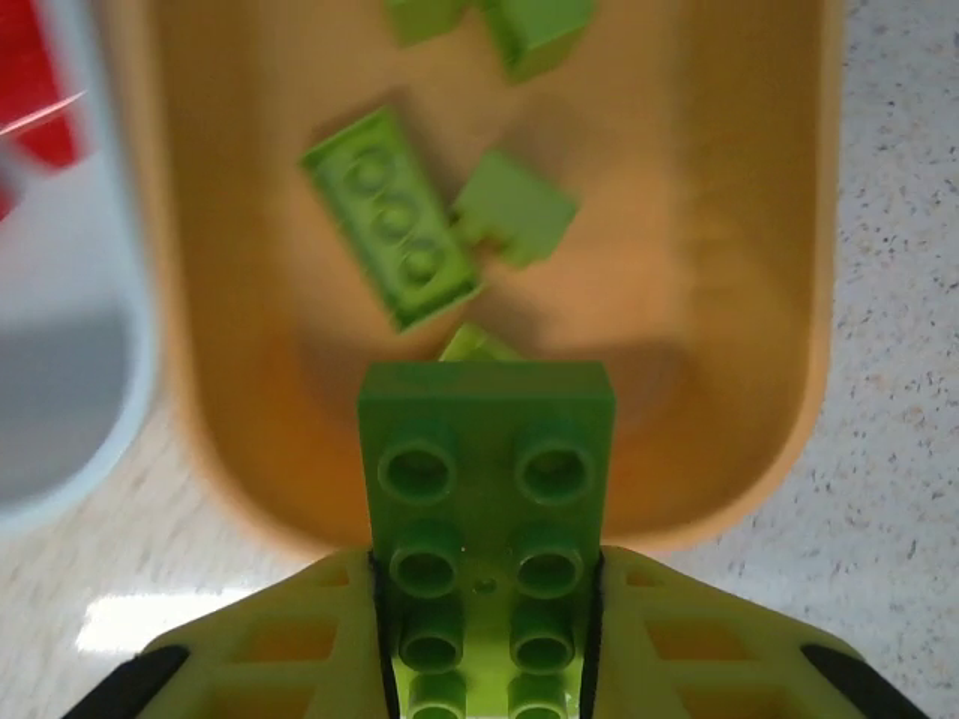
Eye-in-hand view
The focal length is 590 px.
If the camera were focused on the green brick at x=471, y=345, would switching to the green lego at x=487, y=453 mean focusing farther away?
no

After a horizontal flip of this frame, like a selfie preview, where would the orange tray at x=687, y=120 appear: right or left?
left

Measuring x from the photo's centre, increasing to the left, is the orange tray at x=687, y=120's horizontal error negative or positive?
negative

